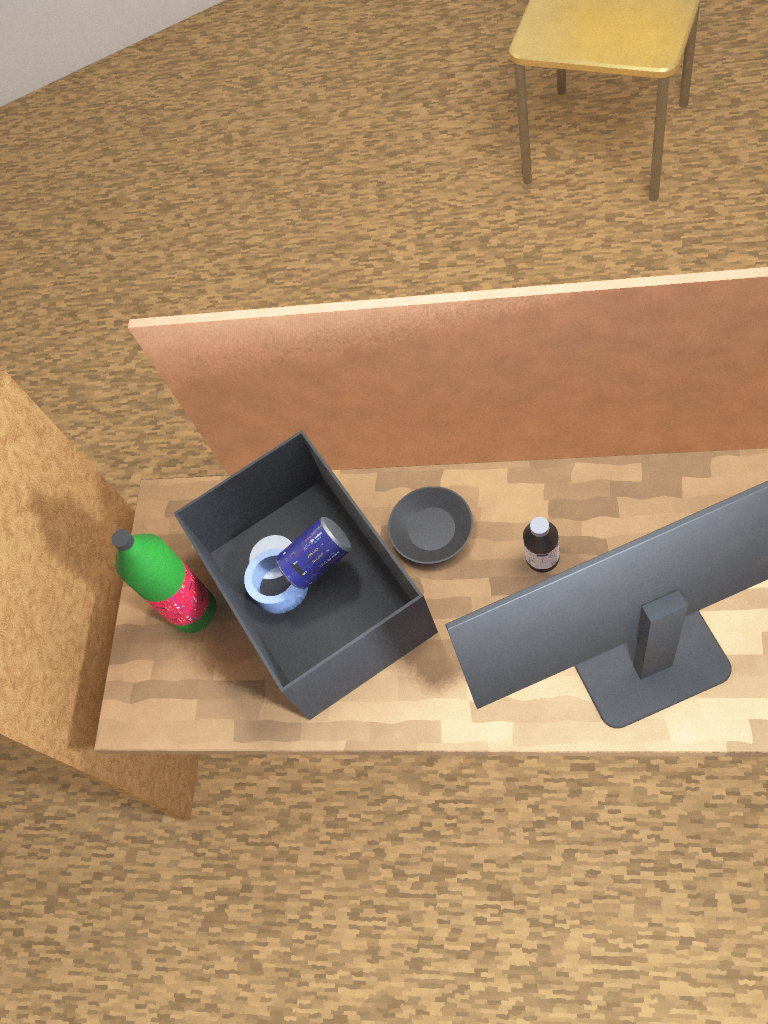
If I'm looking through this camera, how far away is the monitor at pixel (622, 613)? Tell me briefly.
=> Roughly 132 cm.
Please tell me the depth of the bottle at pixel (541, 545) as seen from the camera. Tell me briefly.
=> Approximately 158 cm.
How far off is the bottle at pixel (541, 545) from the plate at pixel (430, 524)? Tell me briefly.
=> Around 24 cm, point to point.
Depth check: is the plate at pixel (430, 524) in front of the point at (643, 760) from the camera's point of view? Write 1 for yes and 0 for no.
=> 1
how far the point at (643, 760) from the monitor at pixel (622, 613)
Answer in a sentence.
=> I get 97 cm.
